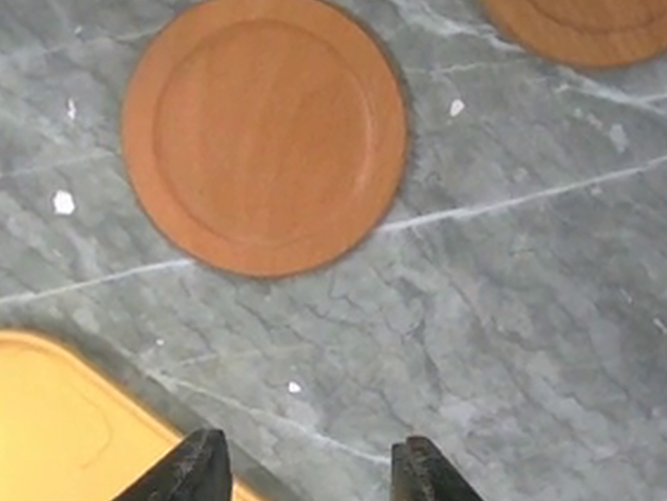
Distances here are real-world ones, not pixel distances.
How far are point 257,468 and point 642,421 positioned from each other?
0.138 metres

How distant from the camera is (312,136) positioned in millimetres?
300

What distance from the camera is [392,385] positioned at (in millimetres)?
322

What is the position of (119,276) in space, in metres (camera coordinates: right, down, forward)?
(-0.071, 0.009, 0.313)

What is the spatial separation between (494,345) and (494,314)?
1.1 centimetres

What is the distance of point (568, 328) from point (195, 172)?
136 mm

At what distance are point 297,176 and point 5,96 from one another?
0.096 metres

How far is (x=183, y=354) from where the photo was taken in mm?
318

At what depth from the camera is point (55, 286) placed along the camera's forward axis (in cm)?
31.3

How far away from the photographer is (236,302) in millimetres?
315

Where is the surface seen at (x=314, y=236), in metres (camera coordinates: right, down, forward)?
(-0.006, -0.004, 0.305)

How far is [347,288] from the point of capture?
0.315 metres

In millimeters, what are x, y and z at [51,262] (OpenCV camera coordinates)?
(-94, 4, 311)

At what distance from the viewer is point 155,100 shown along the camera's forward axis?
0.971ft

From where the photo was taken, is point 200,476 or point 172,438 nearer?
point 200,476

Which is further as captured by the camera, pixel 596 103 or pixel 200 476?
pixel 596 103

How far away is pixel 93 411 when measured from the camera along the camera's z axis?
12.47 inches

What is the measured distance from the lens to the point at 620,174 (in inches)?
12.27

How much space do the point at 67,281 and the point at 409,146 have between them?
0.399ft

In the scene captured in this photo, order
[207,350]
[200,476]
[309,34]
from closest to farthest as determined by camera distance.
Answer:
[200,476]
[309,34]
[207,350]

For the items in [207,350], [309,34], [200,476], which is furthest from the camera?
[207,350]
